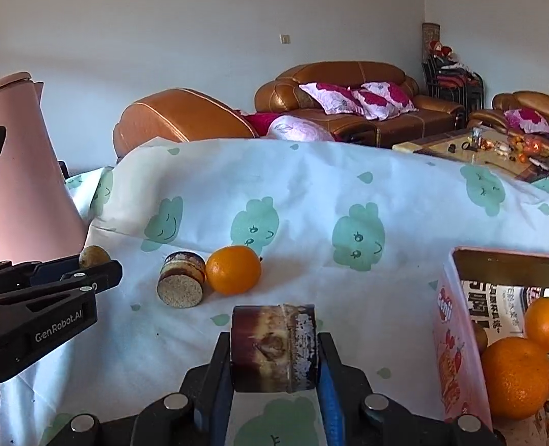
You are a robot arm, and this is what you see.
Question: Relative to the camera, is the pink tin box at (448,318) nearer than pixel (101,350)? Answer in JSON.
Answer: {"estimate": true}

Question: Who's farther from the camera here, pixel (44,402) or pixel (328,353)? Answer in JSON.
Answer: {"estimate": "pixel (44,402)"}

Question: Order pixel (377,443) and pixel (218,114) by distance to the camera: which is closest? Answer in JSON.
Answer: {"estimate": "pixel (377,443)"}

